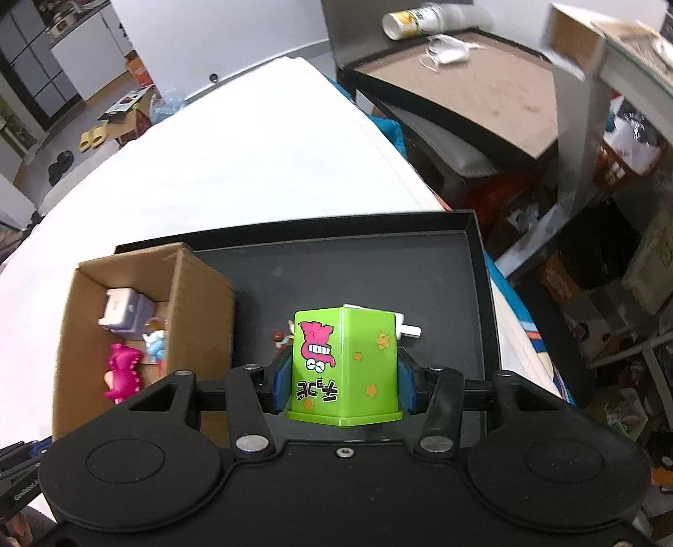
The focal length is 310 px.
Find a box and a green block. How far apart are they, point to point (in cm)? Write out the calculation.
Box: pixel (190, 293), depth ≈ 20.7 cm
Green block: pixel (344, 350), depth ≈ 11.9 cm
Difference across the image ≈ 11.3 cm
Depth difference = 20.7 - 11.9 = 8.8 cm
Distance = √(difference across the image² + depth difference²) = √(11.3² + 8.8²) = 14.3 cm
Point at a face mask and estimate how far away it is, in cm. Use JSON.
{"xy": [445, 50], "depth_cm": 46.9}
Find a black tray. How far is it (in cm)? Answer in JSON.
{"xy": [417, 264], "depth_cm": 28.3}
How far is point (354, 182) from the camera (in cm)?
33.4
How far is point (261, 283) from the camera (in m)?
0.297
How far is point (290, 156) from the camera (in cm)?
36.6
